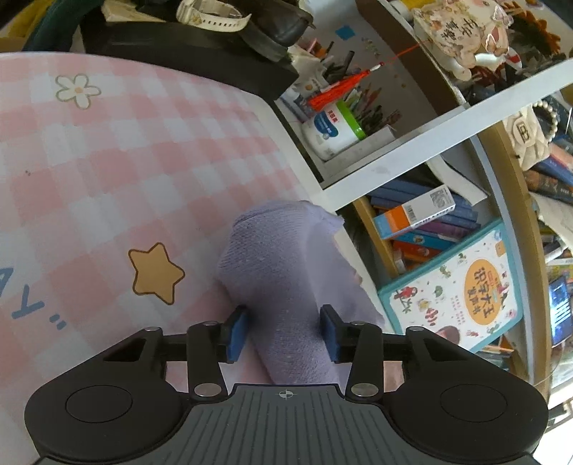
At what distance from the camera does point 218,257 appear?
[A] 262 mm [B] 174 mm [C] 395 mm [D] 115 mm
B
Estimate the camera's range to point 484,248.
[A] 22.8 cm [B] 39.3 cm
B
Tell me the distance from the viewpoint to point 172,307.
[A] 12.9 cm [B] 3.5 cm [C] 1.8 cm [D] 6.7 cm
A
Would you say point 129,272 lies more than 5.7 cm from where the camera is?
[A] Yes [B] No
A
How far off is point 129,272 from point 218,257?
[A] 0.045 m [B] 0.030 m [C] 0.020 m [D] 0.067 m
D
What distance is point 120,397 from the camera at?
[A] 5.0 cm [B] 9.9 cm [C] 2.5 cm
A
